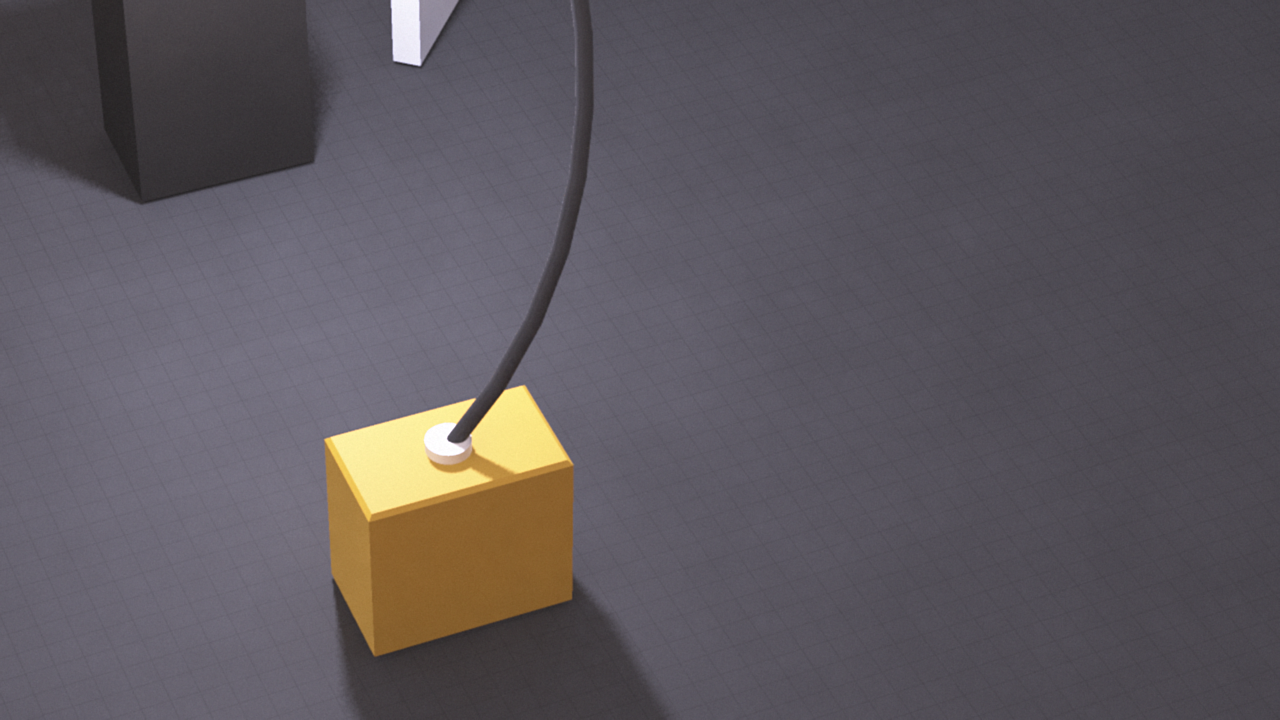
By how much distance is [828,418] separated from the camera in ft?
4.913

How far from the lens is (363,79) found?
1.677 m

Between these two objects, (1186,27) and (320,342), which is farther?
(1186,27)

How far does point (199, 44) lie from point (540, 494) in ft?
1.047

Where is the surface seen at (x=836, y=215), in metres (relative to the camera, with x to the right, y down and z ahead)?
(0.092, -0.068, 1.605)

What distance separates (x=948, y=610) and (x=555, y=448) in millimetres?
180

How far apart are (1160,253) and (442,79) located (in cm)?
36.0

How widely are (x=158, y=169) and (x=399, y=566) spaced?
0.318m

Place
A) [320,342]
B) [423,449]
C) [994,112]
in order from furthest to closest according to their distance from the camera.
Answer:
[994,112], [320,342], [423,449]

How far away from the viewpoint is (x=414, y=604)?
1371 millimetres

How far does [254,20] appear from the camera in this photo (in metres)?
1.559

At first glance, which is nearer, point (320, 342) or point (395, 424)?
point (395, 424)

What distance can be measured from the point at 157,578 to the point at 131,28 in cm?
26.8

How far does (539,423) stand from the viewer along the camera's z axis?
1373 mm

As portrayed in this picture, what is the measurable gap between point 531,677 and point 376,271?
26.5 cm

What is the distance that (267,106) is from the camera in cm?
159.3

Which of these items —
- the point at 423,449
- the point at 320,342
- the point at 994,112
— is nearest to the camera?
the point at 423,449

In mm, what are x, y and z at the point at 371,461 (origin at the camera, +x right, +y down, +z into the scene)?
(-106, 40, 1355)

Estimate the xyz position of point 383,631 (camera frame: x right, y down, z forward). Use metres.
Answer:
(-0.103, 0.109, 1.373)

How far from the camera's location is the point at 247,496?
1.452m

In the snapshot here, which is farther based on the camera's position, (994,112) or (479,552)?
(994,112)

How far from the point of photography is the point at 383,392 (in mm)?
1504

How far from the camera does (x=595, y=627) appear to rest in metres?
1.398
